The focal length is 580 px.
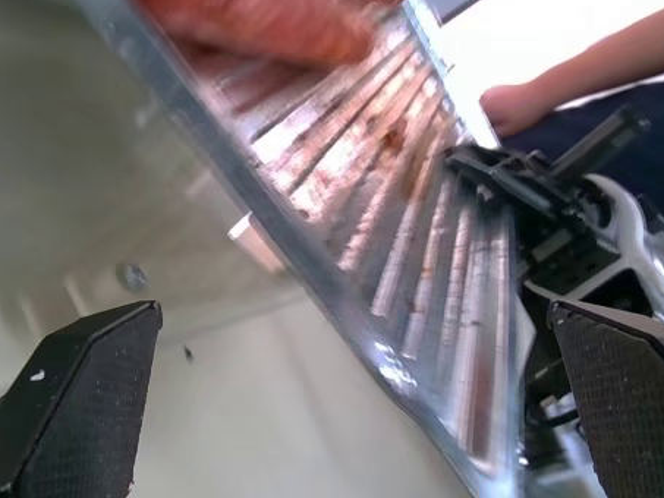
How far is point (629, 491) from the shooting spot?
8.1 centimetres

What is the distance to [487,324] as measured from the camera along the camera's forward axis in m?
0.18

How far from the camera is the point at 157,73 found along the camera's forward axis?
10.8cm

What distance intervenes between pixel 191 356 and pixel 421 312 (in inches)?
4.26

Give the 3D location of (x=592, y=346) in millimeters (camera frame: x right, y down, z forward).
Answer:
(42, 16, 93)

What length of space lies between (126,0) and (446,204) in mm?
141

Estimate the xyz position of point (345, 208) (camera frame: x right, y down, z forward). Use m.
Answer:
(0.004, -0.011, 0.165)

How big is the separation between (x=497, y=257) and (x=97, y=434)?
17.6 cm

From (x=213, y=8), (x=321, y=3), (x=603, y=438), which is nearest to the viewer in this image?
(x=603, y=438)

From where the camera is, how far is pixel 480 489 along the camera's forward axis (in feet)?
0.42

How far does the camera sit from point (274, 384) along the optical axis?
10.43 inches

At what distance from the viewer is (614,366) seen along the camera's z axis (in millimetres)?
86

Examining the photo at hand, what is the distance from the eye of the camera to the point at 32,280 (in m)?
0.18

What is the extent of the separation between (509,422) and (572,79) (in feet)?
2.55

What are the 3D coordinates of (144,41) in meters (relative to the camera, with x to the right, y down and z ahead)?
(-0.035, -0.039, 0.107)

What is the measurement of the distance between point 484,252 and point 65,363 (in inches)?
6.76

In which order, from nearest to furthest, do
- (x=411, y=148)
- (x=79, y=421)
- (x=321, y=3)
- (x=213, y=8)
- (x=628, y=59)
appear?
(x=79, y=421) → (x=213, y=8) → (x=321, y=3) → (x=411, y=148) → (x=628, y=59)

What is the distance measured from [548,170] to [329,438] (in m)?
0.17

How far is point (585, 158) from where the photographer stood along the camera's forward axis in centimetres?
27.3

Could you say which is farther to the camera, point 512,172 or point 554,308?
point 512,172

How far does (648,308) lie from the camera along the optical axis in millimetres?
246

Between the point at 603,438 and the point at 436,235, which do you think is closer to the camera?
the point at 603,438

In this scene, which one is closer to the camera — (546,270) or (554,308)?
(554,308)
